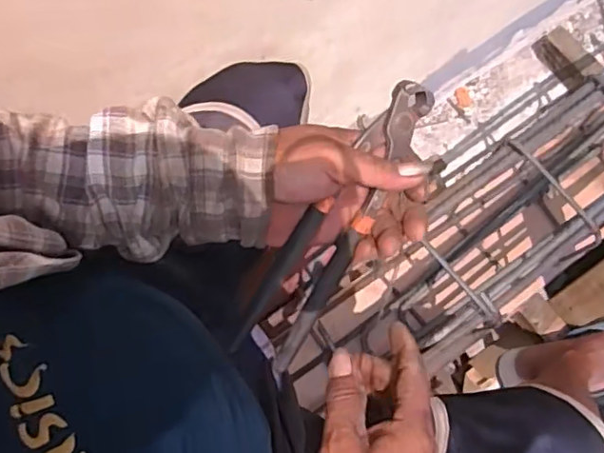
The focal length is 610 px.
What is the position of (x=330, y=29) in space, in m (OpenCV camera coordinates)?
(0.035, -0.240, 0.743)

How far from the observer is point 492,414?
51.8cm

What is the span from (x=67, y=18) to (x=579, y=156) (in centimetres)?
85.7

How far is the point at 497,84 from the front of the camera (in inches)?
46.70

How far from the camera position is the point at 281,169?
383 millimetres

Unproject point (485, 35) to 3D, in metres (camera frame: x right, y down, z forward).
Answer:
(0.322, -0.335, 1.054)

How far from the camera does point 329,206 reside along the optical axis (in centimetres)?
42.0

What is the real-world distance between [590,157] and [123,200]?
0.89 m

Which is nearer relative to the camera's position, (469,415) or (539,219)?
(469,415)

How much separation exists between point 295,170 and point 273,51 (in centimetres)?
36.6

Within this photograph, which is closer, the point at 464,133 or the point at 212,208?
the point at 212,208

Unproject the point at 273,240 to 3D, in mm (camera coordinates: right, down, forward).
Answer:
(-19, 9, 421)

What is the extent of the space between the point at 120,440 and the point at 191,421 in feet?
0.18

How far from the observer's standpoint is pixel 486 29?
103.2cm

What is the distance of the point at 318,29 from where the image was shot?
2.387 ft

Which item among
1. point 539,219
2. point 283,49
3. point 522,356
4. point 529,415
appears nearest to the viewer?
point 529,415

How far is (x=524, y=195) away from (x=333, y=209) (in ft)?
2.08

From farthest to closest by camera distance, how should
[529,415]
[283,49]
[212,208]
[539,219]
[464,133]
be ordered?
1. [464,133]
2. [539,219]
3. [283,49]
4. [529,415]
5. [212,208]

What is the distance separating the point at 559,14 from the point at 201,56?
861 mm

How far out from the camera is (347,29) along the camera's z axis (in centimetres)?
76.2

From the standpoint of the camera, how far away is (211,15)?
1.965 ft

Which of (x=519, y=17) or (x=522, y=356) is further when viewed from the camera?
(x=519, y=17)

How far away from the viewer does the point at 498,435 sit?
0.50 meters
